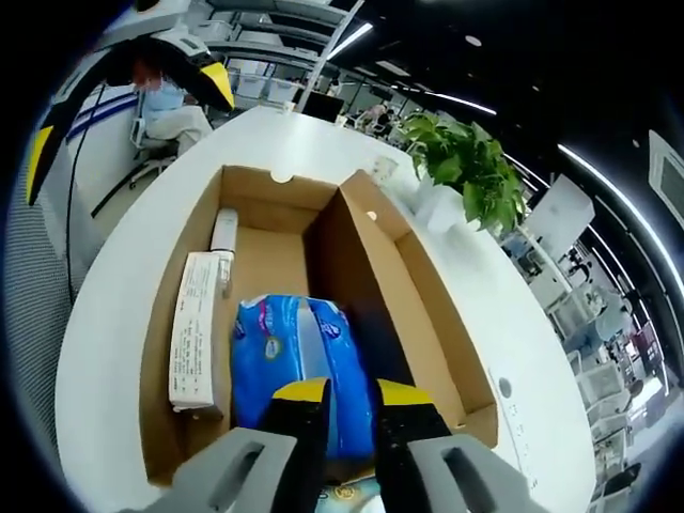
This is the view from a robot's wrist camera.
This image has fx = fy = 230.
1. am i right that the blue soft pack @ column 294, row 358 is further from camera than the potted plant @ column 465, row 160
no
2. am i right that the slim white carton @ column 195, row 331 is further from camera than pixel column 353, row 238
no
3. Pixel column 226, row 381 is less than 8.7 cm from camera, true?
no
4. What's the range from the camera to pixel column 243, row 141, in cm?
49.8 cm
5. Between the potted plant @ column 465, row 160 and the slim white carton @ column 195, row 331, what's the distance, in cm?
55.0 cm
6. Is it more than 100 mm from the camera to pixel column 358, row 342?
yes
